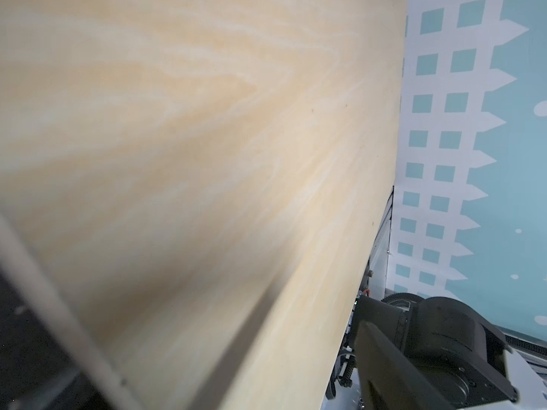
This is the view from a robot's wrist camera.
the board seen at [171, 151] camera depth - 5.6 centimeters
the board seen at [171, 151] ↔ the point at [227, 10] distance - 3.7 centimeters
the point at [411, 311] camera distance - 29.1 centimeters
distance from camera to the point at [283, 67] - 8.7 centimeters
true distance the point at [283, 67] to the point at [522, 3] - 47.0 centimeters
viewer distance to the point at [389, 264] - 63.6 centimeters
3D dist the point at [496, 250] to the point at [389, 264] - 20.6 centimeters
